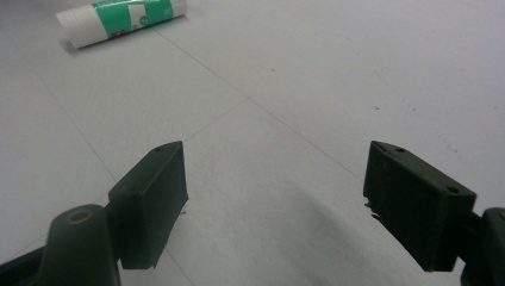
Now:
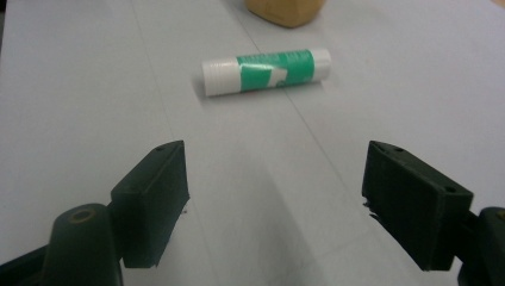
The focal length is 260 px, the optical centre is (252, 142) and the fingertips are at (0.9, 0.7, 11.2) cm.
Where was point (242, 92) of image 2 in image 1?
[111, 38]
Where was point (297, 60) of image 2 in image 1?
out of view
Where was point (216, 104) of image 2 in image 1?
[88, 54]
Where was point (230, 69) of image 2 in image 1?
[87, 15]
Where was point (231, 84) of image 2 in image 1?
[95, 31]
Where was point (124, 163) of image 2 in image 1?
out of view
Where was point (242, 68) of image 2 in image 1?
[97, 9]
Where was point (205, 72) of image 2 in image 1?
[62, 23]
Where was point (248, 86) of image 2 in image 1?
[113, 29]
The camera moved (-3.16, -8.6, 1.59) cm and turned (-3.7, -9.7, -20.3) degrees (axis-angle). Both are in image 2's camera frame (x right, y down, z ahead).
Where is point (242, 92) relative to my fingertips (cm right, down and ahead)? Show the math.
Same point in image 1: (111, 38)
Lens distortion: small
Without the rotation = (111, 38) rotated by (3.7, 9.7, 20.3) degrees = (204, -9)
Shift in y = -9 − 92 = -101 px
Pixels from centre = -9 − 142 = -151 px
Depth = (focal length × move down − pixels from centre × move ahead) / shift = (260 × (-8.6) − (-151) × 1.59) / (-101) = (-2236 − (-240.09)) / (-101) = -1995.91 / (-101) = 19.8 cm
Right of the camera = (x − centre x) × depth / focal length = (242 − 252) × 19.8 / 260 = -0.8 cm
Down from the camera = (y − centre y) × depth / focal length = (92 − 142) × 19.8 / 260 = -3.8 cm
From the fingertips = (right, down, depth) − fingertips = (-0.8, -3.8, 19.8) − (0.9, 0.7, 11.2) = (-1.7, -4.5, 8.6) cm
If I closed now, would that point be between the fingertips? no
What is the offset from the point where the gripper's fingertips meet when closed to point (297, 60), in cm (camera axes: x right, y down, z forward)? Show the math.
Same point in image 1: out of view, so can't triangulate
Estimated depth ≈ 18.9 cm
Right of the camera = (x − centre x) × depth / focal length = (297 − 252) × 18.9 / 260 = 3.3 cm
Down from the camera = (y − centre y) × depth / focal length = (60 − 142) × 18.9 / 260 = -6.0 cm
From the fingertips = (right, down, depth) − fingertips = (3.3, -6.0, 18.9) − (0.9, 0.7, 11.2) = (2.4, -6.7, 7.7) cm
If I closed now, would that point be between the fingertips? no
